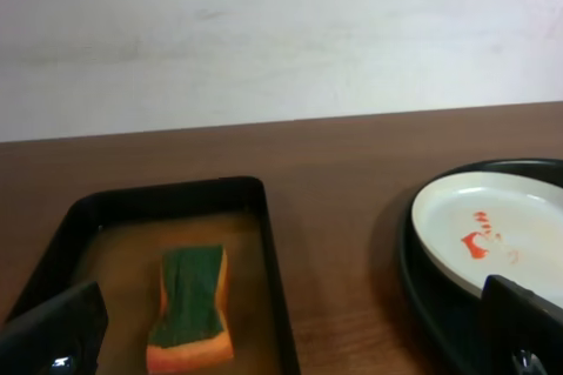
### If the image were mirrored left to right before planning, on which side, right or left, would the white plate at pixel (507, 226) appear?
left

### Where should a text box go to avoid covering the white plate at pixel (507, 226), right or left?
left

